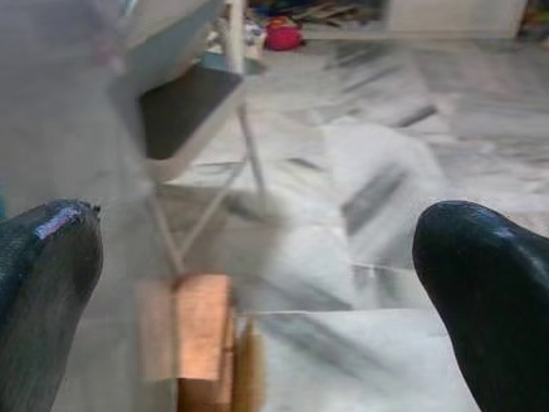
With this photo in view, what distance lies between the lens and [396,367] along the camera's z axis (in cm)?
98.8

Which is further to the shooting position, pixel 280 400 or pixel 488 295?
pixel 280 400

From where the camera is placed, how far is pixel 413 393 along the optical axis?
0.95m

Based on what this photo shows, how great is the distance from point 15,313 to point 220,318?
30.81 inches

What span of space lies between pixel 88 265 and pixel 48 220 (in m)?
0.01

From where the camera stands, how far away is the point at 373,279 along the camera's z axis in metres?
1.16

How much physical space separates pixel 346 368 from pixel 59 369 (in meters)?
0.95

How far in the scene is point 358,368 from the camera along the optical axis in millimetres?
981

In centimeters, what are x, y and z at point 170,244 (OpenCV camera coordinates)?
(-18.5, 6.8, 89.0)

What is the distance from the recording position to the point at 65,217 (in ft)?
0.28

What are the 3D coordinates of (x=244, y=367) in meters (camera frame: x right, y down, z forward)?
(-0.057, 0.294, 0.933)

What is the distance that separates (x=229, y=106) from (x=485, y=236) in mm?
949

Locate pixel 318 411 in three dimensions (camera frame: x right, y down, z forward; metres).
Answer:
(0.075, 0.362, 0.915)

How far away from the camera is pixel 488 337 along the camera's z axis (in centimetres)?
8.1

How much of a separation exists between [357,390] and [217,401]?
11.76 inches

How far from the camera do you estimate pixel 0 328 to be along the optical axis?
0.06 meters

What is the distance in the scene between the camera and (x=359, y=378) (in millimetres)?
966

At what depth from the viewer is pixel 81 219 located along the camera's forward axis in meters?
0.09

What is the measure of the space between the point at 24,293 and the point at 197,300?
80.5 centimetres
